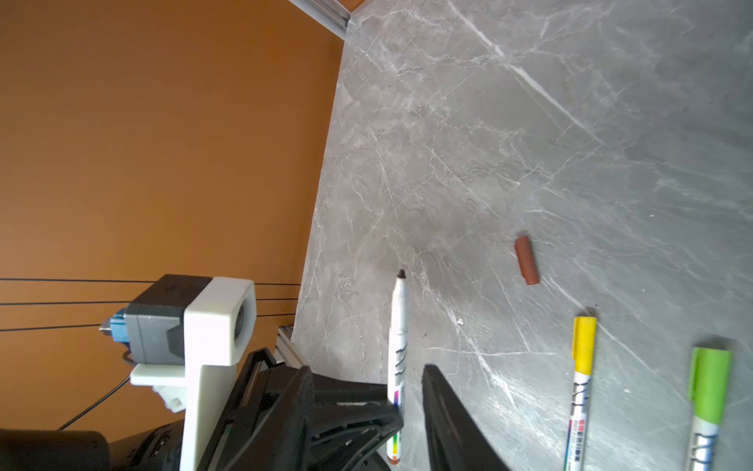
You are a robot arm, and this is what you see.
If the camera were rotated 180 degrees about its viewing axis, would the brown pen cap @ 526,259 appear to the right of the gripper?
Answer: No
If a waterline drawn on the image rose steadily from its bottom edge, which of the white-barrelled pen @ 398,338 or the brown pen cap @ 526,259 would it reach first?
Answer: The white-barrelled pen
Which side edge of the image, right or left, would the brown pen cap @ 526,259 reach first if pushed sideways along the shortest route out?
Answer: Right
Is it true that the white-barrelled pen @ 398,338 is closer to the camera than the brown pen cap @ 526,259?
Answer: Yes
